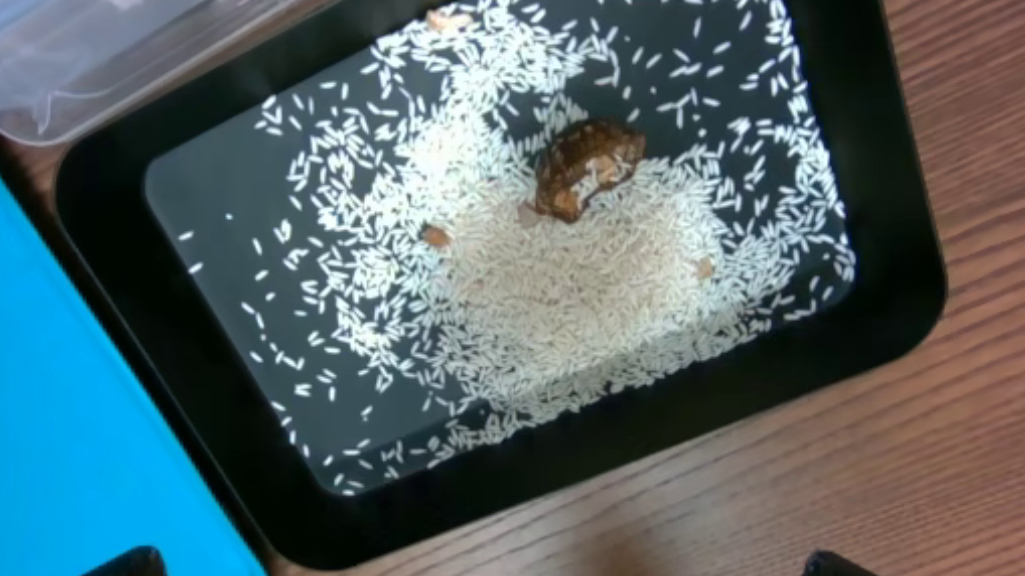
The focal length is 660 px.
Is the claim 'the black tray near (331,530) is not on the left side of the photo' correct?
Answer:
no
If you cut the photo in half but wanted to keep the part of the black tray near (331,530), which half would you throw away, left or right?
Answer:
right
